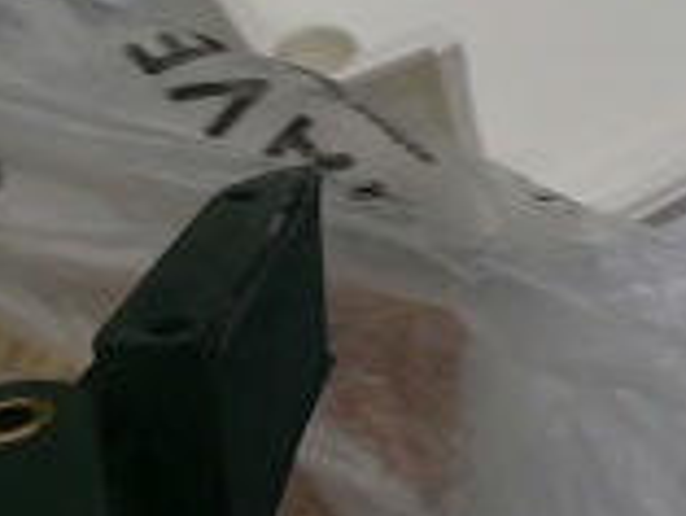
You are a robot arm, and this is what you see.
- Distance of the spot at [229, 360] from the lens in centimetres? Reply in plain English.
- As far as I can tell, the spot at [229, 360] is 7.3 centimeters from the camera.
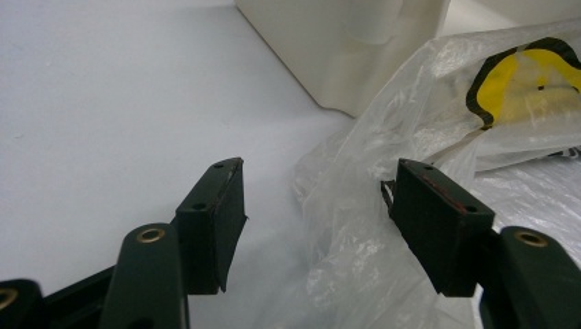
- Distance of the spot at [67, 33] from the lens in centimetres? Reply in plain English.
- As far as I can tell, the spot at [67, 33] is 18.8 centimeters from the camera.
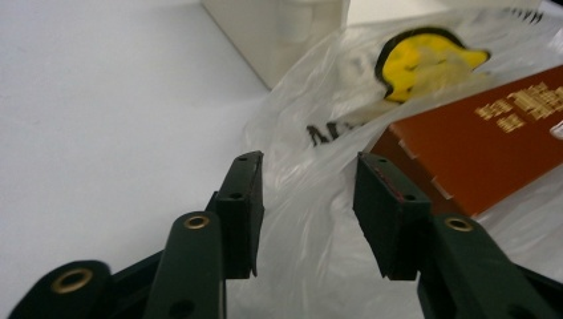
- Distance of the spot at [380, 231] from the lens in centimetres? Reply in plain English.
- As far as I can tell, the spot at [380, 231] is 8.3 centimeters from the camera.
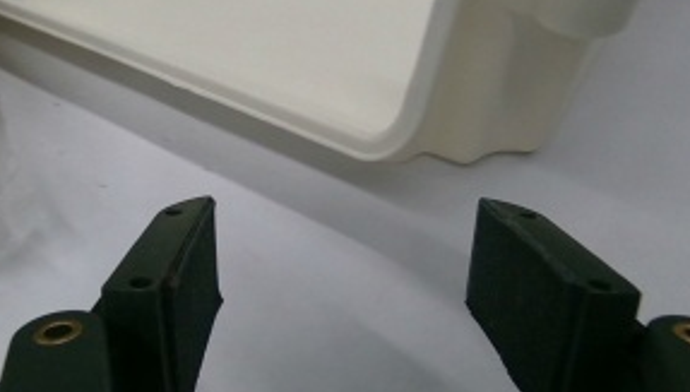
- Distance of the spot at [395, 49] from the lens in centimetres? Reply in plain English.
- As far as I can tell, the spot at [395, 49] is 20.5 centimeters from the camera.
